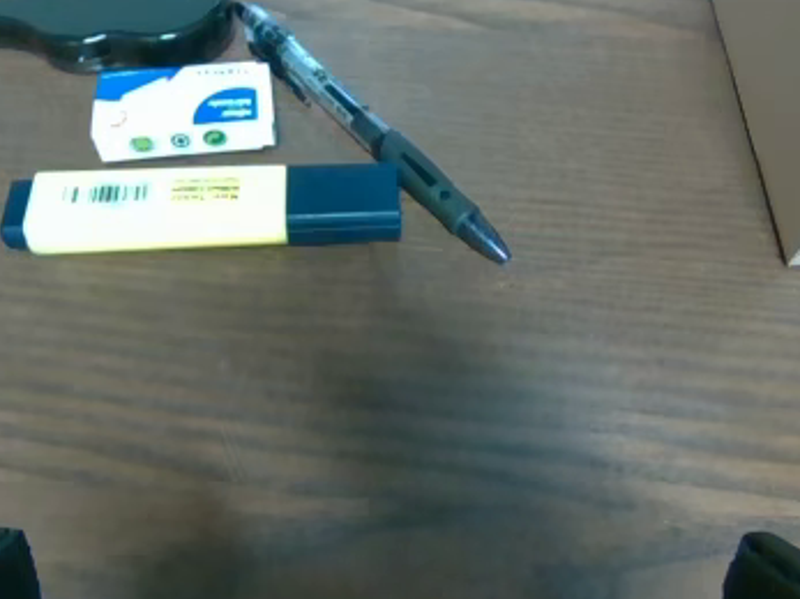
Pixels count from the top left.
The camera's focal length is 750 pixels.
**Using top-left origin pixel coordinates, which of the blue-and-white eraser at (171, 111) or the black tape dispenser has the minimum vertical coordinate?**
The black tape dispenser.

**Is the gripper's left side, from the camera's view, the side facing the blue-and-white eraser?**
Yes.

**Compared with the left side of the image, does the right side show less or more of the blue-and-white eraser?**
Less.

